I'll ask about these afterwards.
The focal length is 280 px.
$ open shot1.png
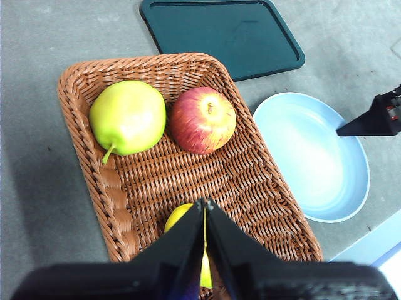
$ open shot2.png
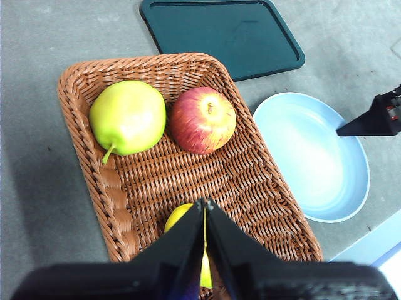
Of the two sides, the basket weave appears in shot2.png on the left.
